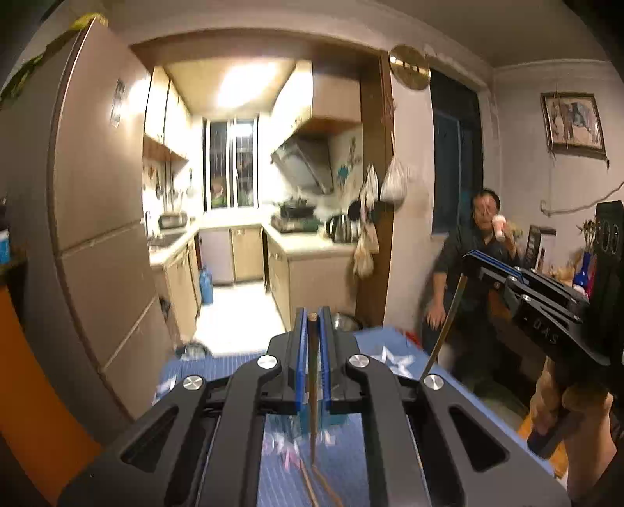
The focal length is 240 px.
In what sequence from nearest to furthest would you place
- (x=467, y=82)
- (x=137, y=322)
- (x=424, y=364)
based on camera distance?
(x=424, y=364)
(x=137, y=322)
(x=467, y=82)

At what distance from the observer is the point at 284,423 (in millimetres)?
365

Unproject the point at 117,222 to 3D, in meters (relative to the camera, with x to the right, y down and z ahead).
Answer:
(-0.686, -0.124, 0.623)

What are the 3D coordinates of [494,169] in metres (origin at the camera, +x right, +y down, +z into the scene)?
(1.704, -0.832, 1.663)

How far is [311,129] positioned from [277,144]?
806mm

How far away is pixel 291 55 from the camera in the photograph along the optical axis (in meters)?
1.097

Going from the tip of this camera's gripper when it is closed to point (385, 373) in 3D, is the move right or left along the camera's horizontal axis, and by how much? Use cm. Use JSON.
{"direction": "right", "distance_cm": 2.4}

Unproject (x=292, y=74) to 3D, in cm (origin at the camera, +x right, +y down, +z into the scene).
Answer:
(-19.5, -165.9, 169.2)

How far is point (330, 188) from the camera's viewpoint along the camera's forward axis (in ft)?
6.889

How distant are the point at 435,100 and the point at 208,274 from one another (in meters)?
2.763

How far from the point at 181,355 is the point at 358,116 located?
195.5cm

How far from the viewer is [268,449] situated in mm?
348

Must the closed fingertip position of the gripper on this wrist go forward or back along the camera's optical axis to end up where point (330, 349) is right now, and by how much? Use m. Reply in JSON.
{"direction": "back", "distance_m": 0.042}

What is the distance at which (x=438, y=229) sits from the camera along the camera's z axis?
5.159 ft

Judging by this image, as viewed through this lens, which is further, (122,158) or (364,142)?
(364,142)

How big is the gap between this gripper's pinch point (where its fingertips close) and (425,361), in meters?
0.620

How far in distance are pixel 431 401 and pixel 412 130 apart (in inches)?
61.51

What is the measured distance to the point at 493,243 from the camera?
1.132 metres

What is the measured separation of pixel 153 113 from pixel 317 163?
147.5cm

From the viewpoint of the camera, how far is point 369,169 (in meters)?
1.380

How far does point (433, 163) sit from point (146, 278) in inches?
69.72

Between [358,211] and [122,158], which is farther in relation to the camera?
[358,211]

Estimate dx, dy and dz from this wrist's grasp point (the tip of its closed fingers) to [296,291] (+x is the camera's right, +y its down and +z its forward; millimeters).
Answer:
(-113, 186, 1467)

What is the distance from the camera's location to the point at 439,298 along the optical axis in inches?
51.18

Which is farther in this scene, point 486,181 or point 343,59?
point 486,181

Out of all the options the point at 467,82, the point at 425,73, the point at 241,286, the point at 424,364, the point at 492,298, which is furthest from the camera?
the point at 241,286

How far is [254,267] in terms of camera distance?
2.947 metres
